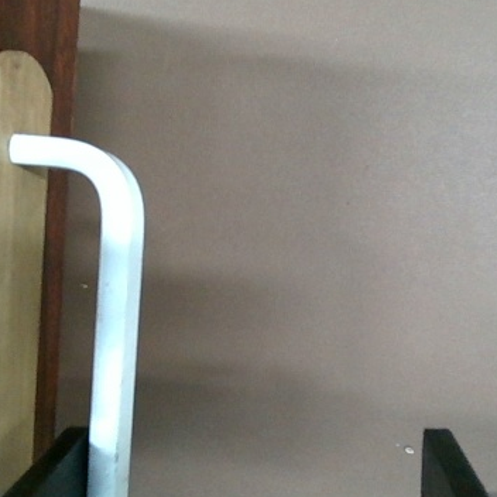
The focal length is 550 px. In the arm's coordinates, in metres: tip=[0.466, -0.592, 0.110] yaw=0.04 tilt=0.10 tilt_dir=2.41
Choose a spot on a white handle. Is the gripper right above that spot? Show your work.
White handle: pixel (116, 315)
Going straight down, the gripper lands at: (292, 366)
Gap right in the picture ≈ -0.030 m
Gap up in the picture ≈ 0.047 m
Picture right, in the arm's axes = (cos(yaw), sin(yaw)) = (cos(0.04), sin(0.04)) = (0.999, 0.040)
Picture up, in the arm's axes = (-sin(yaw), cos(yaw)) = (-0.040, 0.999)
Move = gap right × picture right + gap up × picture up = -0.030 × (0.999, 0.040) + 0.047 × (-0.040, 0.999) = (-0.032, 0.046) m
New position = tip + move = (0.466, -0.592) + (-0.032, 0.046) = (0.434, -0.546) m
Length of the move = √((-0.032)² + 0.046²) = 0.056 m
Lined up (within 0.02 m)? 0.056 ≥ 0.02, so no
